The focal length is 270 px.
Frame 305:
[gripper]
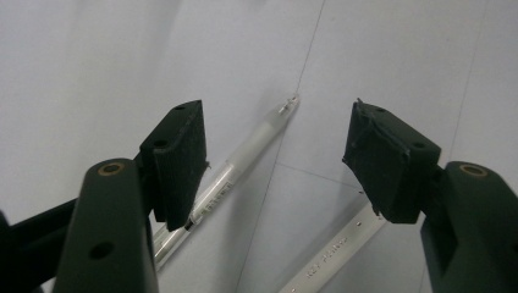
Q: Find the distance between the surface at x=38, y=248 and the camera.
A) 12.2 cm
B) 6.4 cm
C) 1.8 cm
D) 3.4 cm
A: B)
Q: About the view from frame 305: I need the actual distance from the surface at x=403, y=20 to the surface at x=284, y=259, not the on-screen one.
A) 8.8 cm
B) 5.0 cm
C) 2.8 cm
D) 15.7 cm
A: D)
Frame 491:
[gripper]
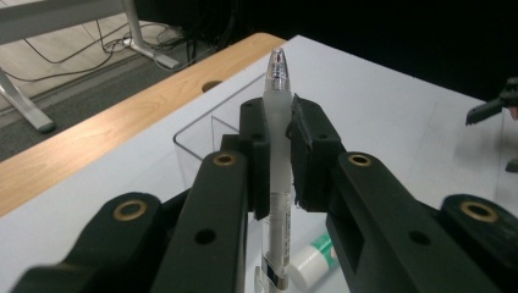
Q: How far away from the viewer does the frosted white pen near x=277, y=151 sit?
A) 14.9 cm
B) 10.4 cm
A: B)
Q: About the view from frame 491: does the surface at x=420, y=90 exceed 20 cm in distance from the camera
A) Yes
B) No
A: A)
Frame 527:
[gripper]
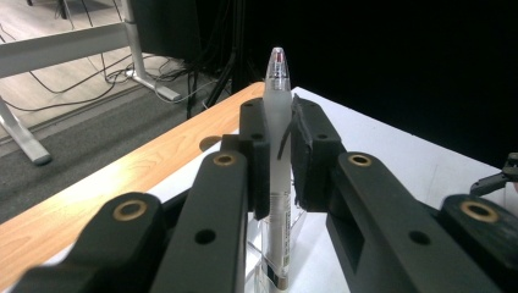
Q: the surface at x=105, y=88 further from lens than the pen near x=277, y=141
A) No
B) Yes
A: B)
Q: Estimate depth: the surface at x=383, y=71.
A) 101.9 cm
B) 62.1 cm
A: A)
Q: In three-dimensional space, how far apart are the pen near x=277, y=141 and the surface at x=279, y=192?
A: 2.0 cm
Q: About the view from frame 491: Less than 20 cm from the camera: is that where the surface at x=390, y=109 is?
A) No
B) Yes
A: A)
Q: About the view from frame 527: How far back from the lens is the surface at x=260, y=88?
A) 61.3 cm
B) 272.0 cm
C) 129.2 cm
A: A)
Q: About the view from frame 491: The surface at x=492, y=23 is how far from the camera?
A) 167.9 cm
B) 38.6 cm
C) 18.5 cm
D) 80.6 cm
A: D)
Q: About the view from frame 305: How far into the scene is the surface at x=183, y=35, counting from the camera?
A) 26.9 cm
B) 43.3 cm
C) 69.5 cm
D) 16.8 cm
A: D)
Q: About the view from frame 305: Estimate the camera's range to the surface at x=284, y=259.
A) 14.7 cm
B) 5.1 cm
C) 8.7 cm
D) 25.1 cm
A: A)
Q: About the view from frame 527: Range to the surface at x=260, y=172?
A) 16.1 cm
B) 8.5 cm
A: B)
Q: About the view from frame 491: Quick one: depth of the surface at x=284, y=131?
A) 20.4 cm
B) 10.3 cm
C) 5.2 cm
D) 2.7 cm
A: B)
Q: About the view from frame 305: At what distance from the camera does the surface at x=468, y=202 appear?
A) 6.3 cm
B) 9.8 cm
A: A)
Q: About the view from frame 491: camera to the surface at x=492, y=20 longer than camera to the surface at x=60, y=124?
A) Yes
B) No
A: B)
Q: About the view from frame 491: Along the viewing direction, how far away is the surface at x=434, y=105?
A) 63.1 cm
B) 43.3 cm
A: B)
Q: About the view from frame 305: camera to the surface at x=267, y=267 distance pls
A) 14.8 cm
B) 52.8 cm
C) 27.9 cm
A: A)
